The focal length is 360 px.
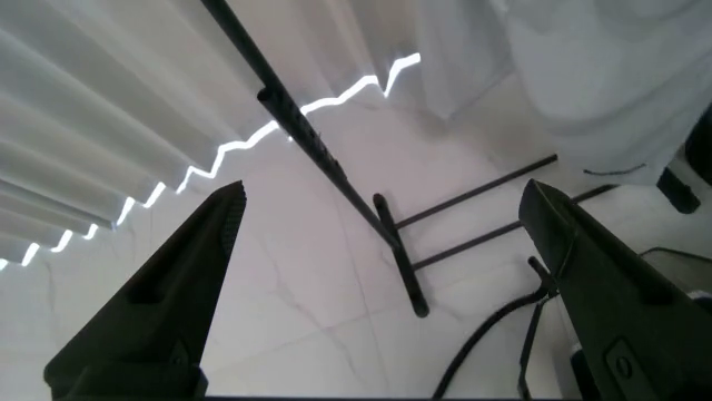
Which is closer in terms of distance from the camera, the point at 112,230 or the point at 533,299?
the point at 533,299

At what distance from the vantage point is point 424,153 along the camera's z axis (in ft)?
4.040

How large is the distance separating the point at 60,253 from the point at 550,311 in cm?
194.6

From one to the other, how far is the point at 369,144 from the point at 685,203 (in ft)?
2.986

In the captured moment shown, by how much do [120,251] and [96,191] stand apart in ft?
0.869

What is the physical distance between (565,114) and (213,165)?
4.321 feet

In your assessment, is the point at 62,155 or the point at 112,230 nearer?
the point at 62,155

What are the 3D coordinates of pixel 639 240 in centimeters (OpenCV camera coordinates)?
(73.9, 9.5, 92.3)

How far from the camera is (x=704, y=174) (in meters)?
0.904

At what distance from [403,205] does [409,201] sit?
2.6cm

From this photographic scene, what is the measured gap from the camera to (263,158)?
56.99 inches

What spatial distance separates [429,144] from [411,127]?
0.337ft

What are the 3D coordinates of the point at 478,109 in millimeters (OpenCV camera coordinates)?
(427, -318, 1227)

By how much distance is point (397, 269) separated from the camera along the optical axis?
1.097 m

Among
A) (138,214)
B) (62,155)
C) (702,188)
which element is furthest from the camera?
(138,214)

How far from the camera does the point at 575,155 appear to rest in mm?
684

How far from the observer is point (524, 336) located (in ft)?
3.015

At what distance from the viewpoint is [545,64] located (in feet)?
1.735

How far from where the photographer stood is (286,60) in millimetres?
1250

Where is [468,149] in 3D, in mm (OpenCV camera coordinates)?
(378, -175, 1184)

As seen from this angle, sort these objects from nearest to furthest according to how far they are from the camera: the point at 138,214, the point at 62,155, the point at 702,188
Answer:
the point at 702,188 < the point at 62,155 < the point at 138,214

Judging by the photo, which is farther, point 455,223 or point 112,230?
point 112,230

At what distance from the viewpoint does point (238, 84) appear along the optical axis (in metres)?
1.238
